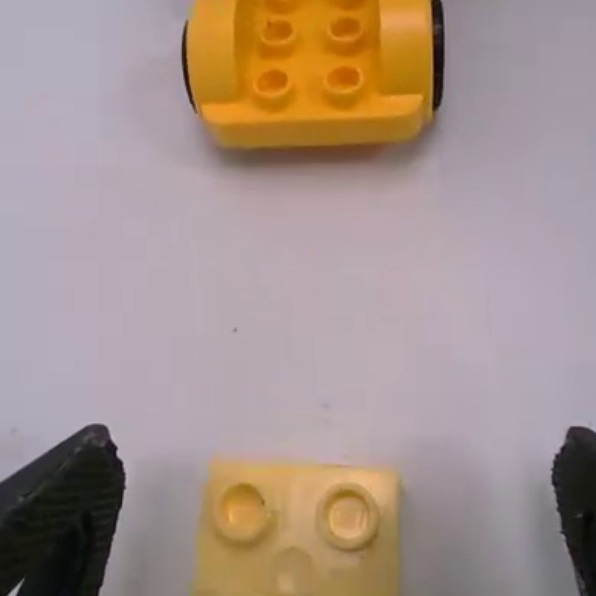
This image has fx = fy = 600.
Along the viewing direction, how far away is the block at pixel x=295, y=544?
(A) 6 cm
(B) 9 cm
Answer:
B
